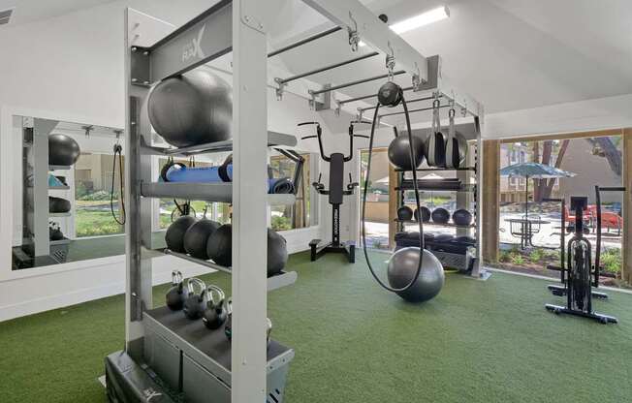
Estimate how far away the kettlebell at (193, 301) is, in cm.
177.4
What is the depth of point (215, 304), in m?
1.667
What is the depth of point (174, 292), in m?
1.887
